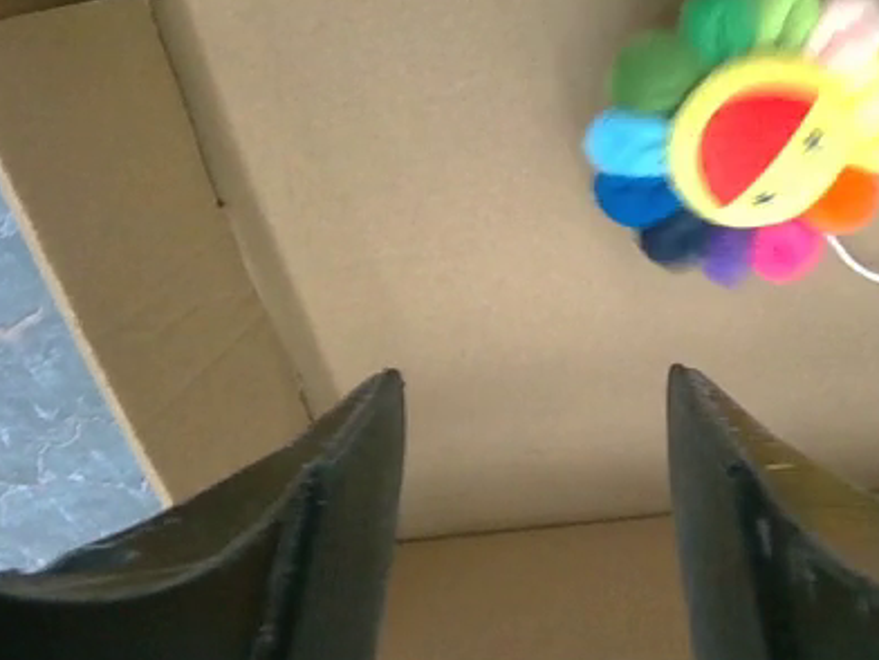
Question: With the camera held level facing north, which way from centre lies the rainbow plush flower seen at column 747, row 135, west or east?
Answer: East

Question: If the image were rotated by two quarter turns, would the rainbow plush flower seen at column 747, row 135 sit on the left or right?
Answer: Left

